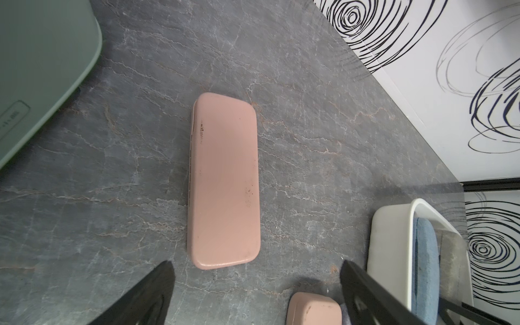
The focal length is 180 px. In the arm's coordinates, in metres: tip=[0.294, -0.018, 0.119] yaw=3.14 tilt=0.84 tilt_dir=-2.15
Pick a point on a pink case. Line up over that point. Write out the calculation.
Pink case: pixel (224, 179)
Spot straight below the gripper: (209, 241)
Offset right in the image ≈ 0.013 m
Offset up in the image ≈ 0.054 m
Image right, in the arm's axes = (cos(yaw), sin(yaw)) = (cos(3.14), sin(3.14)) = (-1.000, 0.002)
Image up, in the arm's axes = (-sin(yaw), cos(yaw)) = (-0.002, -1.000)
Move = offset right × image right + offset up × image up = 0.013 × (-1.000, 0.002) + 0.054 × (-0.002, -1.000) = (-0.013, -0.054) m
Goal = tip + move = (0.294, -0.018) + (-0.013, -0.054) = (0.281, -0.072) m
Distance to move = √((-0.013)² + (-0.054)²) = 0.056 m
Already lined up (within 0.02 m)? 0.056 ≥ 0.02, so no
